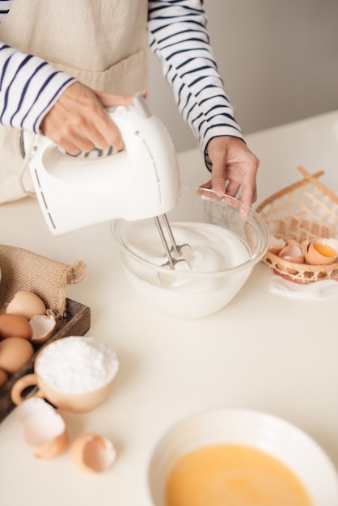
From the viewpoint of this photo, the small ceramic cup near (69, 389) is 91.6 cm away.
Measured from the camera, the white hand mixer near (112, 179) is 100.4 cm away.
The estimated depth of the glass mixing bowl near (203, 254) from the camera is 110.0 cm.
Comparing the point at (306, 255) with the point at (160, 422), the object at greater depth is the point at (306, 255).
